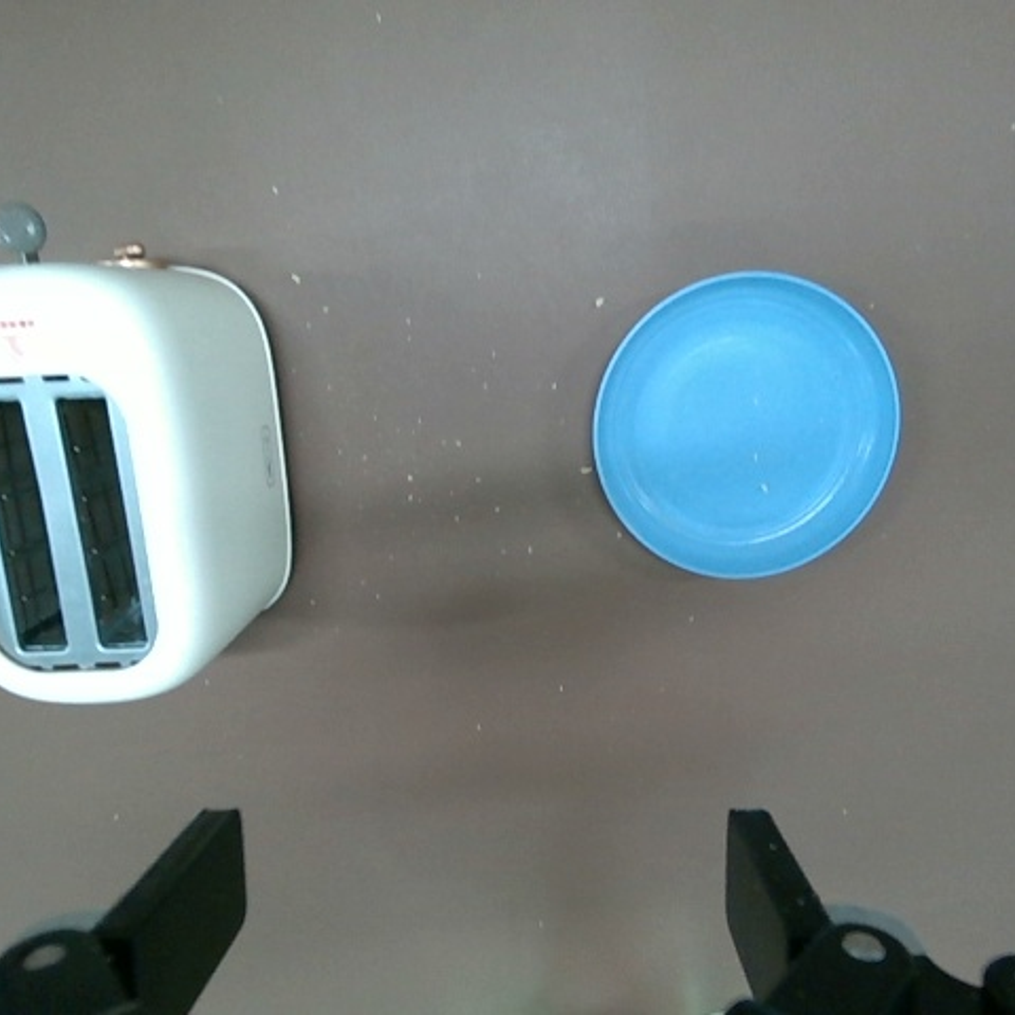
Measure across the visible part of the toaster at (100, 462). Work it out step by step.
Real size ≈ 21.6 cm
Edges: (75, 265), (131, 699)
Size in pixels = √((131 − 75)² + (699 − 265)²) = 438 px
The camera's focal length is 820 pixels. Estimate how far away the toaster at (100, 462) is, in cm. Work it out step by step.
Depth = focal length × real size ÷ size in pixels = 820 × 21.6 ÷ 438 = 40.4 cm
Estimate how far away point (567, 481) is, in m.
0.561
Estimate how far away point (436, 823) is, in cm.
62.7
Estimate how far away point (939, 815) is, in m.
0.626
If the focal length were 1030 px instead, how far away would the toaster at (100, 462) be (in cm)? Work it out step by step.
Depth = focal length × real size ÷ size in pixels = 1030 × 21.6 ÷ 438 = 50.8 cm
